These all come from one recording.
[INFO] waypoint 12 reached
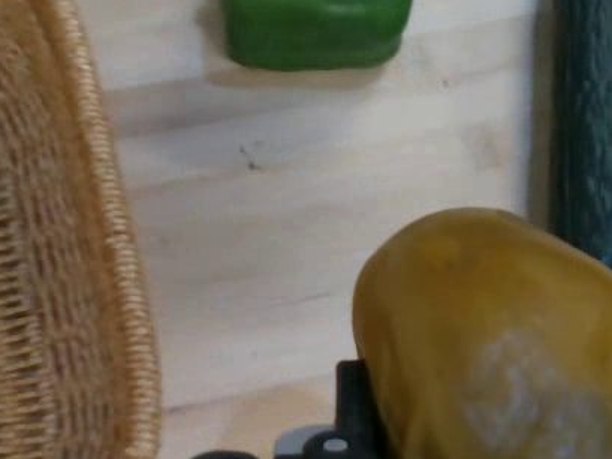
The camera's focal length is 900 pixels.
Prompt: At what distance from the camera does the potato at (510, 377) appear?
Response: about 5.7 in

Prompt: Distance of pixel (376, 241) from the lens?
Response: about 15.1 in

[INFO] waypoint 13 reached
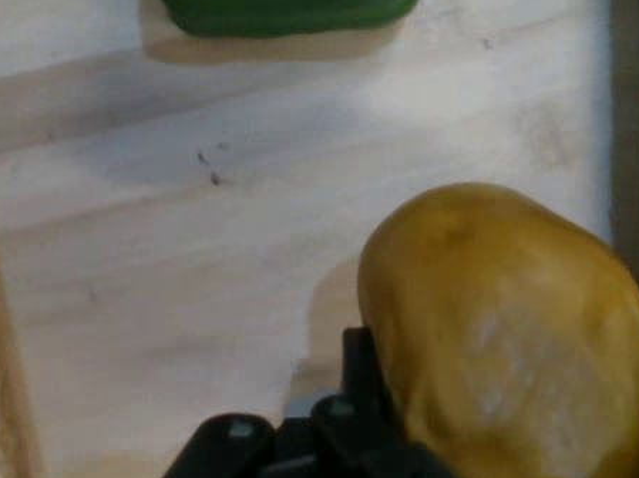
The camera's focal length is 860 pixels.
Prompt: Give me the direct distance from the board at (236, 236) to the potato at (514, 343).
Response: about 5.1 in

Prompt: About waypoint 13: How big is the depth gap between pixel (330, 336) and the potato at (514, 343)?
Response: about 4.2 in

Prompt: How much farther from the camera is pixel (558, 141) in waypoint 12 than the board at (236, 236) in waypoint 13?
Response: 4.6 in

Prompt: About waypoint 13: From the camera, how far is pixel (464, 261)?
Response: about 6.2 in

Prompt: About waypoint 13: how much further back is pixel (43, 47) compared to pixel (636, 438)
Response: about 5.2 in

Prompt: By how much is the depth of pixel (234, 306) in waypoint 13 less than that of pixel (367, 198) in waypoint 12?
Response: 5.3 in

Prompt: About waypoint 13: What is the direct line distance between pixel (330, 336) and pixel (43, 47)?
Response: about 5.1 in

